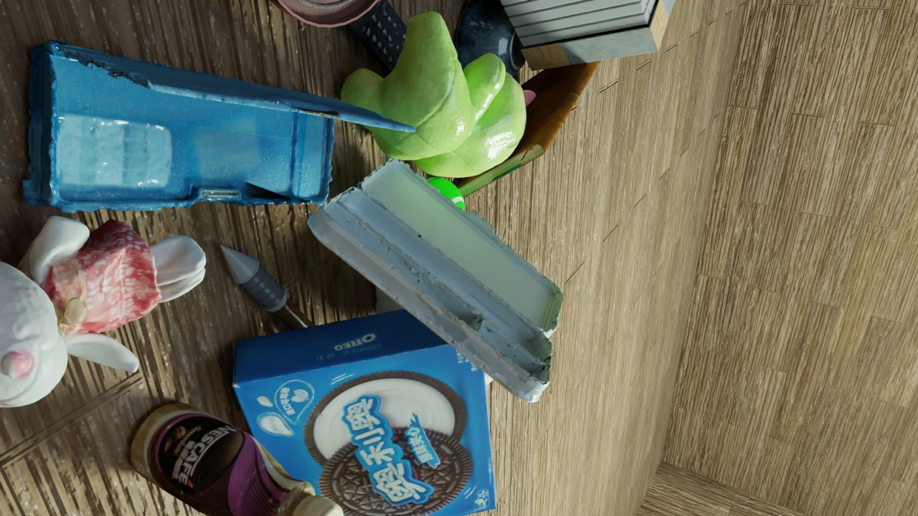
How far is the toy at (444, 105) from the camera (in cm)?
60.6
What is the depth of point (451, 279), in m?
0.50
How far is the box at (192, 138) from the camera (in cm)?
43.1
